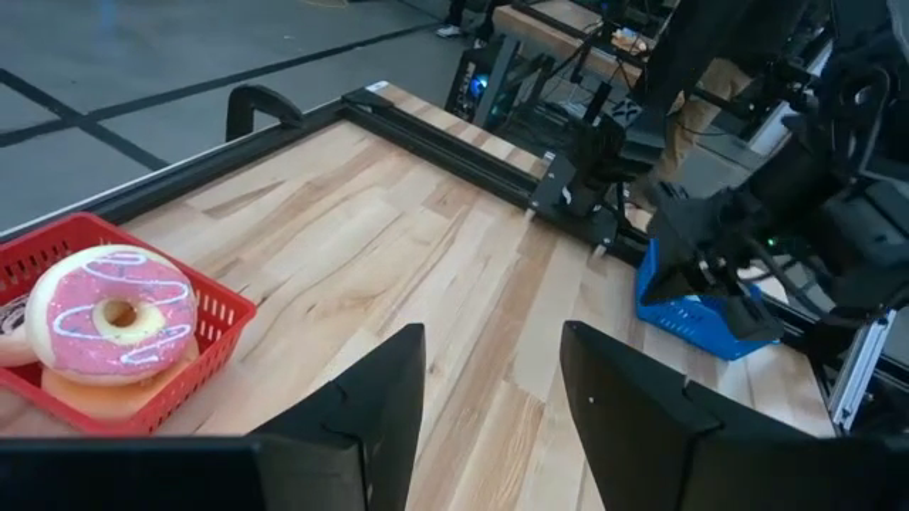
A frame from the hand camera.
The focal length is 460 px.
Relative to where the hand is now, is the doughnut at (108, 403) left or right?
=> left
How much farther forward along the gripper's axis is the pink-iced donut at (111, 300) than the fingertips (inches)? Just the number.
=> 5.5
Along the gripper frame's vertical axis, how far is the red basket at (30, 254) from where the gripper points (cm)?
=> 4.4 down
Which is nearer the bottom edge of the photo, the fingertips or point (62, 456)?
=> Point (62, 456)
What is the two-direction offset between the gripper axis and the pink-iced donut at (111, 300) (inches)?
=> 8.2 to the left, 2.2 down
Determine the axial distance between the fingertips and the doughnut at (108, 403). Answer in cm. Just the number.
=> 11.7
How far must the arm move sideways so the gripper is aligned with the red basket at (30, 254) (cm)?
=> 29.2 to the left
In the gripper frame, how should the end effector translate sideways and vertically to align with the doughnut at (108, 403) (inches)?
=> 8.2 to the left, 4.3 down
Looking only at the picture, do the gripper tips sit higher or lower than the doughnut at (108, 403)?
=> Higher
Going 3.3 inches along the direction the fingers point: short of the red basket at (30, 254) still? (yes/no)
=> Yes
